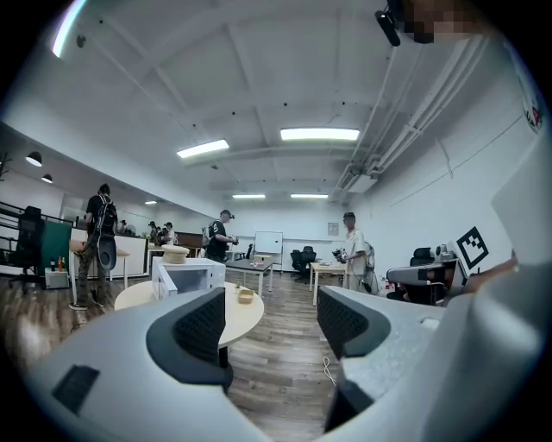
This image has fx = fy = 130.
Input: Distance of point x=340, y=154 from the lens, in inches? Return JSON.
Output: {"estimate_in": 112.4}
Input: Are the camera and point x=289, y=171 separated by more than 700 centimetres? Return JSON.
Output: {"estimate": false}
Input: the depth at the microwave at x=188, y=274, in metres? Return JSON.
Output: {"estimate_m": 0.809}
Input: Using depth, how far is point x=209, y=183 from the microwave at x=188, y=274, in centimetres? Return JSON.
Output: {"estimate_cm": 514.0}
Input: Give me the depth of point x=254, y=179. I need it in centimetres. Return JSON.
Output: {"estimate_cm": 474.1}
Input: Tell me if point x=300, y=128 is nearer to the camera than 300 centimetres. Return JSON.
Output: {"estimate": true}
